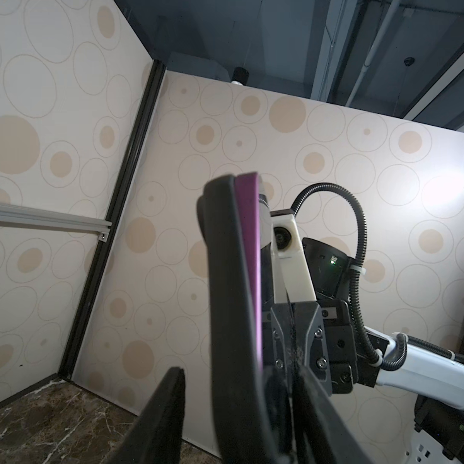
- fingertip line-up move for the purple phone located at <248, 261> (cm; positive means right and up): [0, 5]
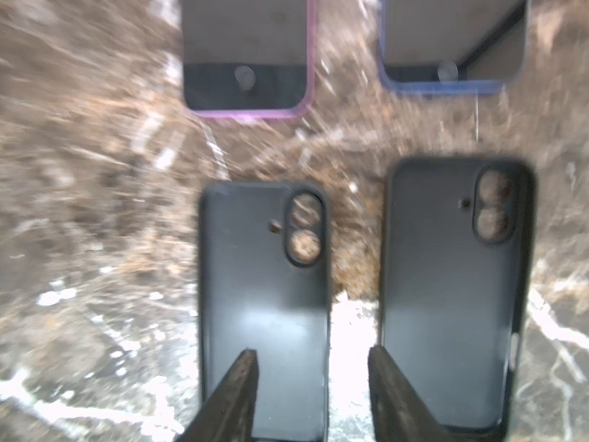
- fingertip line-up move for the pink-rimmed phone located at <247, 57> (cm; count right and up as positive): [-3, 10]
